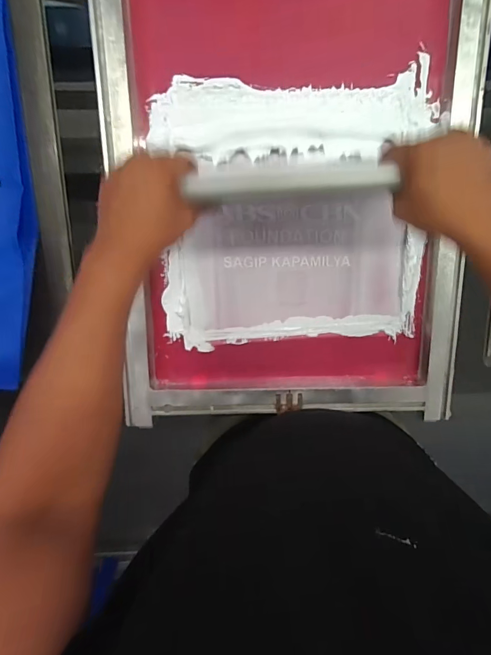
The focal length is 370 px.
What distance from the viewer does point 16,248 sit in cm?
49.8

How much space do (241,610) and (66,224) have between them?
54.2 cm

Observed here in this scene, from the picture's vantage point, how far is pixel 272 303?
532 mm

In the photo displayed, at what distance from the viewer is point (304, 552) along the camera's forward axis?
0.465m

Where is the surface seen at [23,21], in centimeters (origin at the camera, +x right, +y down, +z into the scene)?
(-26.9, -37.4, 46.5)

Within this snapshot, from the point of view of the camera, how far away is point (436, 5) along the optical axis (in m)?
0.439

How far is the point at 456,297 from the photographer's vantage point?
19.40 inches

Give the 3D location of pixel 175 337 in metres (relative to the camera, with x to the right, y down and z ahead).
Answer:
(-0.100, 0.014, 0.545)

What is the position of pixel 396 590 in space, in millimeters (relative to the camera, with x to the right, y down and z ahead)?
(181, 312, 425)

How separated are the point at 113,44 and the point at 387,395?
579 millimetres

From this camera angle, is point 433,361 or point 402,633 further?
point 433,361

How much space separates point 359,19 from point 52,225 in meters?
0.478

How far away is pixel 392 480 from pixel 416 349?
19.3cm

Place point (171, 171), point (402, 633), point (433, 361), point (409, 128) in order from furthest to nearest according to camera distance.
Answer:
1. point (433, 361)
2. point (409, 128)
3. point (402, 633)
4. point (171, 171)

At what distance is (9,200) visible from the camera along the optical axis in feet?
1.651

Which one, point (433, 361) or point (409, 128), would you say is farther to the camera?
point (433, 361)

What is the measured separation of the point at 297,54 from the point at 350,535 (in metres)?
0.620

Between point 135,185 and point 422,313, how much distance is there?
0.422 metres

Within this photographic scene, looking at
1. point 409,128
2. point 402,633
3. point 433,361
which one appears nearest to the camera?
point 402,633

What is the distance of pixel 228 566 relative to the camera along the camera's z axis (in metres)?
0.453

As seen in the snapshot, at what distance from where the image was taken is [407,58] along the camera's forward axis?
45.6 cm

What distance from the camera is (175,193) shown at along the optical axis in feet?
1.112

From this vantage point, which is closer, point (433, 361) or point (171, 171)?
point (171, 171)
